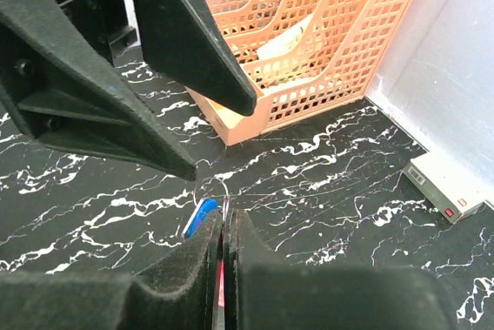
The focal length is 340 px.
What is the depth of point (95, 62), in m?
0.126
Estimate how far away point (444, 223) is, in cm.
52.9
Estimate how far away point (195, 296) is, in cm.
6.5
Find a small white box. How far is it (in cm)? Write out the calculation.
Position in the image: (443, 185)
Opposite edges: (417, 157), (471, 213)
Span in the image = √((471 − 417)² + (213 − 157)²) = 78 px
Physical span ≈ 11.5 cm
Depth = focal length × physical span ÷ span in the image = 340 × 11.5 ÷ 78 = 50.1 cm
